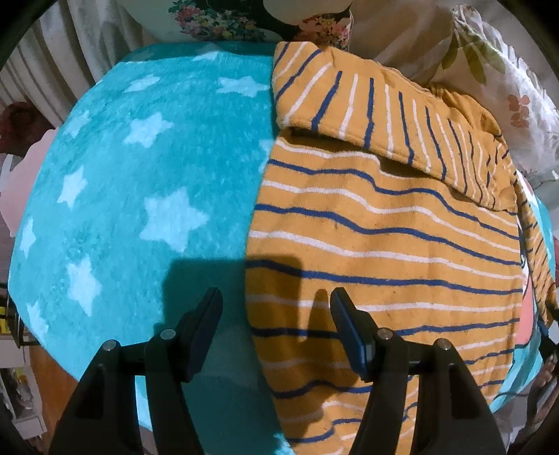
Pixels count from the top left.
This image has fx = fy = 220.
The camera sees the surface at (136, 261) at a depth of 138 millimetres.
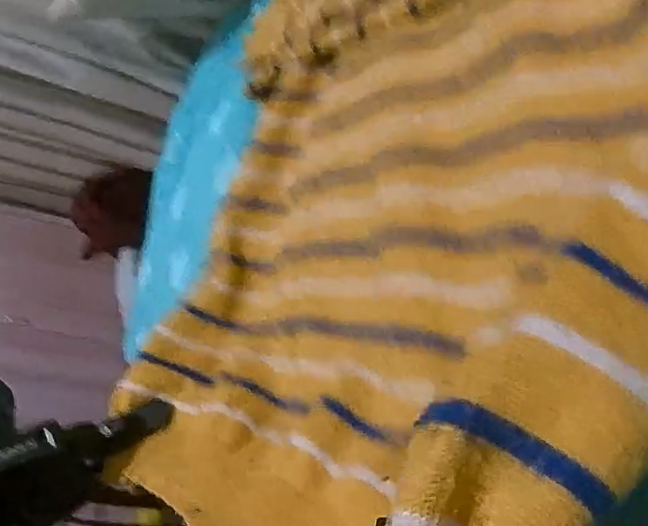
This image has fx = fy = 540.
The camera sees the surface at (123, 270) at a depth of 1585 millimetres.
